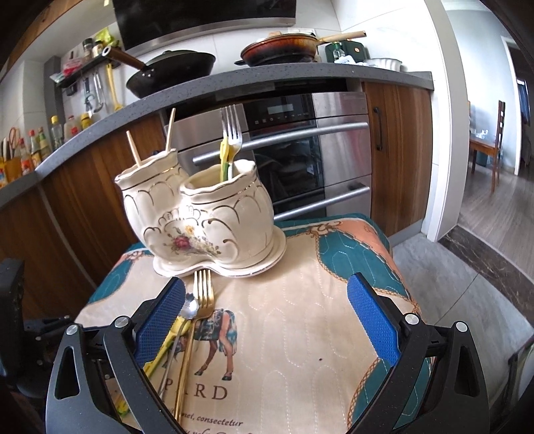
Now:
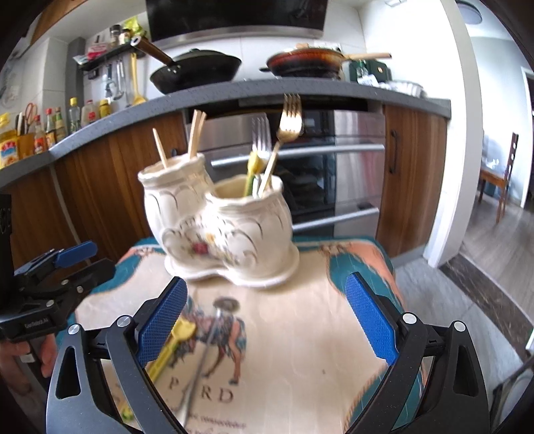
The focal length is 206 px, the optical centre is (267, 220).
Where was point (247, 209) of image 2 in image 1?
[219, 195]
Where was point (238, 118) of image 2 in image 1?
[217, 112]
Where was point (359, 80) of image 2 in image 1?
[336, 61]
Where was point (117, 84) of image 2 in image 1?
[96, 97]
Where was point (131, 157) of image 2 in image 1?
[114, 165]
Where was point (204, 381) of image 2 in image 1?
[198, 379]
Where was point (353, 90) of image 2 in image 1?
[329, 70]
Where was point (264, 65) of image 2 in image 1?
[239, 58]
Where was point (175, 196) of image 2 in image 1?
[149, 192]
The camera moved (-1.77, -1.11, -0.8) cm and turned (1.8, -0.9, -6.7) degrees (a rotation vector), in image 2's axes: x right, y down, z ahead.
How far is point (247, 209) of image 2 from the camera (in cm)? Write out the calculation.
Same point in image 1: (219, 195)
Lens distortion: small
With the camera's turn undone = (219, 195) rotated by (-1.8, 0.9, 6.7) degrees = (225, 196)
Disparity in x = 225 - 247 = -22 px
Pixels from centre = 225 - 267 = -42 px
Depth = (focal length * move right - pixels from centre * move ahead) / disparity = (206 * (-1.77) - (-42) * (-0.8)) / (-22) = (-364.62 - 33.6) / (-22) = -398.22 / (-22) = 18.1 cm
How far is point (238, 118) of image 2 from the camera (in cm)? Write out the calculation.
Same point in image 1: (217, 112)
Lens distortion: too large to triangulate
Depth ~ 45.7 cm
